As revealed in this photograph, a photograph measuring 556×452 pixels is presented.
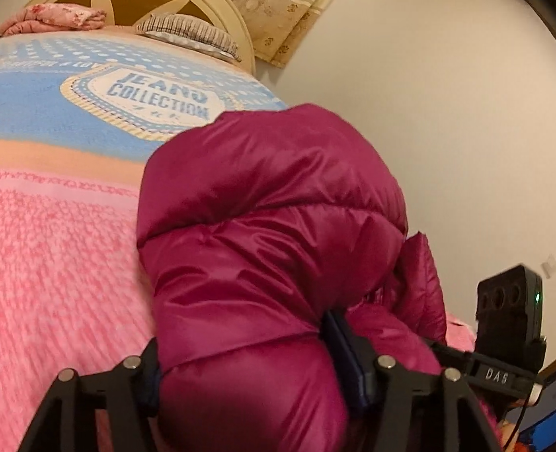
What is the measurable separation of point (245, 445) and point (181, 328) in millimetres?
48

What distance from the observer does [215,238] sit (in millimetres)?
94

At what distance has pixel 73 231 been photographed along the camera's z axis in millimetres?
124

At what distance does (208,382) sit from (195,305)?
0.093 feet

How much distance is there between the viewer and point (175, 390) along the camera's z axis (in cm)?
6.3

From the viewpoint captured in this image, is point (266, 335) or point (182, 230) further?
point (182, 230)

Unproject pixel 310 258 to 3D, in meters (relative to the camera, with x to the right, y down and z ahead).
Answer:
(0.013, 0.013, 0.095)

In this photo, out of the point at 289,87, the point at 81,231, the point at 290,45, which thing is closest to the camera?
the point at 81,231

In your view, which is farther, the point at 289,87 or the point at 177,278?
the point at 289,87

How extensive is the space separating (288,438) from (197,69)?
0.867 meters

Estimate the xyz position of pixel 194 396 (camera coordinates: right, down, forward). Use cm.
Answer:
(-2.7, 5.5, 6.2)

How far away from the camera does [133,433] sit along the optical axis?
3.8cm

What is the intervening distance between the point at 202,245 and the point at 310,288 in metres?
0.047

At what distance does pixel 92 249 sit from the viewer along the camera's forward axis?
12.4 cm

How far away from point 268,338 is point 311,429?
36mm

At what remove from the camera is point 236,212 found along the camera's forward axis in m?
0.100

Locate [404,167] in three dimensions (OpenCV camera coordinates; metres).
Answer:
(0.793, -0.379, 1.347)

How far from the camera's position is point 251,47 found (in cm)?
133.9

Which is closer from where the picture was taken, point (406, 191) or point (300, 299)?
point (300, 299)

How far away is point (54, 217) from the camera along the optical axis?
0.120 metres

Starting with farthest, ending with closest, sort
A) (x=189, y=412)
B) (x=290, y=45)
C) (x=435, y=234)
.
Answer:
(x=290, y=45) → (x=435, y=234) → (x=189, y=412)

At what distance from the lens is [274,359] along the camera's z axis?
73mm

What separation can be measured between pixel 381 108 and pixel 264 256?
177.9cm
